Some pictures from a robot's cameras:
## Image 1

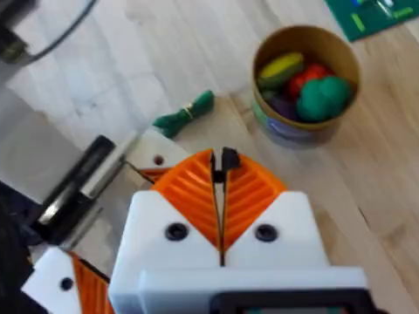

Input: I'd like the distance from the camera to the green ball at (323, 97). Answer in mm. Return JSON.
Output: {"estimate_mm": 400}
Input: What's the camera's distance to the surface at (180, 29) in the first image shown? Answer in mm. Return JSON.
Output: {"estimate_mm": 562}
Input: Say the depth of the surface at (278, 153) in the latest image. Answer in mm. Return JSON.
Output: {"estimate_mm": 493}
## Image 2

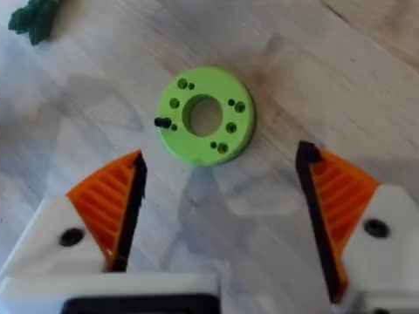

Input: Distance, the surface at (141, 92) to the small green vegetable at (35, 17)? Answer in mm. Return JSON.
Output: {"estimate_mm": 147}
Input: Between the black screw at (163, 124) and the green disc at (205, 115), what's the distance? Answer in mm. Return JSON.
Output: {"estimate_mm": 43}
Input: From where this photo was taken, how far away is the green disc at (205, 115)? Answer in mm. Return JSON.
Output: {"estimate_mm": 311}
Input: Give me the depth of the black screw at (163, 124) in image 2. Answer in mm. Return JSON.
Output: {"estimate_mm": 296}
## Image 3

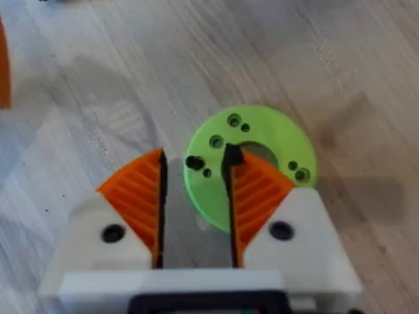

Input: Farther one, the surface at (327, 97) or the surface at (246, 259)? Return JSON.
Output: {"estimate": "surface at (327, 97)"}
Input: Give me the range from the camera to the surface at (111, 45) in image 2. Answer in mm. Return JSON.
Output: {"estimate_mm": 349}
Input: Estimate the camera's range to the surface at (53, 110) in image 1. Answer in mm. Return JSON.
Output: {"estimate_mm": 521}
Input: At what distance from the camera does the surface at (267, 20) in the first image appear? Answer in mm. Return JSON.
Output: {"estimate_mm": 572}
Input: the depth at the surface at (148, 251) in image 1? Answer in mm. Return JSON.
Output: {"estimate_mm": 134}
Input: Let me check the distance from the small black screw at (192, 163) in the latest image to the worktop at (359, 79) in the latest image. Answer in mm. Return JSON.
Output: {"estimate_mm": 144}
